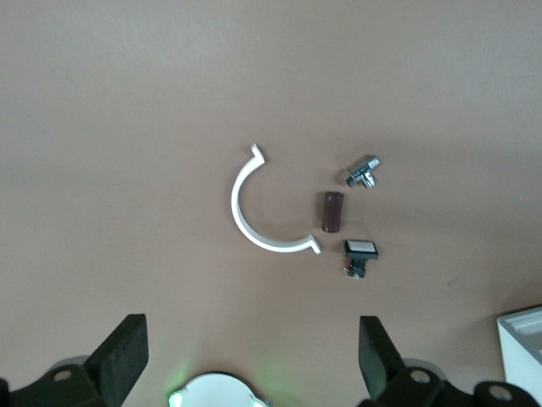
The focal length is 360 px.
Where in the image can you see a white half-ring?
(235,209)

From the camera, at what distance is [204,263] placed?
622 mm

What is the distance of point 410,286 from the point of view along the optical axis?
0.626 m

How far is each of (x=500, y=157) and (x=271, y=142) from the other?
1.165 ft

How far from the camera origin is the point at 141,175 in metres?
0.576

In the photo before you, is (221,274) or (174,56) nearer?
(174,56)

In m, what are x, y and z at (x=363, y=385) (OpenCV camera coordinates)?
(0.178, 0.352, 0.697)

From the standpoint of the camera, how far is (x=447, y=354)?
669 mm

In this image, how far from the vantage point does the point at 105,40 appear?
51.4cm

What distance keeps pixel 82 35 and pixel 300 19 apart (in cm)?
31.0

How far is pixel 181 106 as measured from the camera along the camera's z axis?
54.0 centimetres

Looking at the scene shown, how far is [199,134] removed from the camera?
55.3cm

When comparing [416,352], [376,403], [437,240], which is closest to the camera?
[376,403]

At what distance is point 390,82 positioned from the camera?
52.1cm

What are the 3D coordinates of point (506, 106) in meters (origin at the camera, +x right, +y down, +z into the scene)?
(0.350, -0.144, 0.527)

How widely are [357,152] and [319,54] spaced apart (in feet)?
0.509

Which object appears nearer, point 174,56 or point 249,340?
point 174,56

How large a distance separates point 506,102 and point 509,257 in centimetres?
26.0
